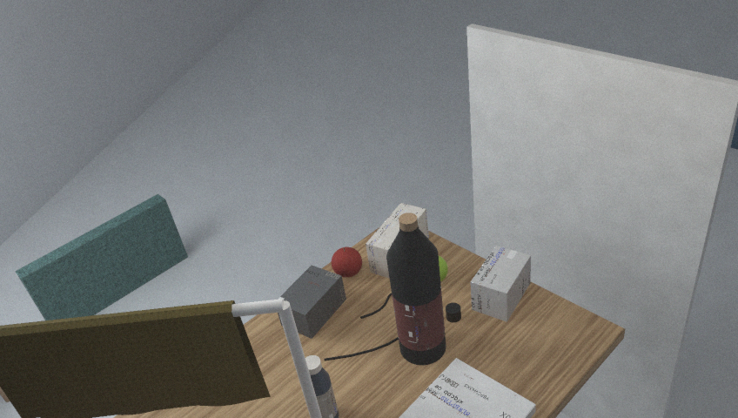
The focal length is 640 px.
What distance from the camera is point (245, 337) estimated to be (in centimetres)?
84.2

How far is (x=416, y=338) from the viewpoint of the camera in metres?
1.138

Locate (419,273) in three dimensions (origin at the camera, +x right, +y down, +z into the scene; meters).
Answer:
(0.082, 0.105, 1.045)

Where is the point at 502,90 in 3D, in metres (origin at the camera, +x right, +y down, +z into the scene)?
(0.321, -0.285, 1.527)

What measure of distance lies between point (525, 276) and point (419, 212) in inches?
11.05

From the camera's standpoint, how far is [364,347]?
123.4cm

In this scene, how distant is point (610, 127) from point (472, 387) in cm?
64.3

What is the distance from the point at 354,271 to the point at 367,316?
0.384 ft

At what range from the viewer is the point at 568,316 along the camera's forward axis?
1229mm

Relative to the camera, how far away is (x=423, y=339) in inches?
44.80

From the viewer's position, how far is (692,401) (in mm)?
1988

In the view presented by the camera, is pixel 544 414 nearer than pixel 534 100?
Yes

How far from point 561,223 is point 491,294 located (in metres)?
0.479

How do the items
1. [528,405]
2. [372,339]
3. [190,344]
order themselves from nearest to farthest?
[190,344], [528,405], [372,339]

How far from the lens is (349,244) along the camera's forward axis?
2828mm

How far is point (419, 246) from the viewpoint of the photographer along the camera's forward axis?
3.411 feet

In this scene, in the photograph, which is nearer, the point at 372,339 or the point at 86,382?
the point at 86,382
